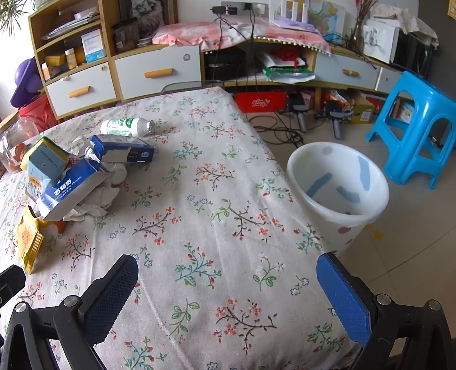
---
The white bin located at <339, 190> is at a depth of 0.378 m.
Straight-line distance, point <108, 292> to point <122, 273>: 0.015 m.
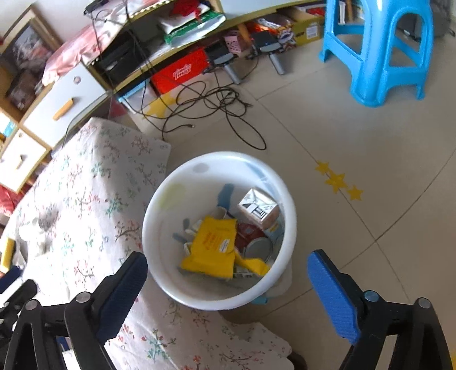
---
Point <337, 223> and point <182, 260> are 0.366 m apart.
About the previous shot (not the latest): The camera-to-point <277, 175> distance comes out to 0.291 m.
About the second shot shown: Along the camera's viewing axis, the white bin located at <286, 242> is 0.196 m out.
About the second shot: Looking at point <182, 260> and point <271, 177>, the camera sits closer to point <271, 177>.
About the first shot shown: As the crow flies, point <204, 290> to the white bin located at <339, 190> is 0.355 m.
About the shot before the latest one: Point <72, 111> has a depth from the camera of 0.739 m.
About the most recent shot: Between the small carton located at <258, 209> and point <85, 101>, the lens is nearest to the small carton located at <258, 209>.
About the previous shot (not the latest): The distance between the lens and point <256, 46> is 0.815 m.
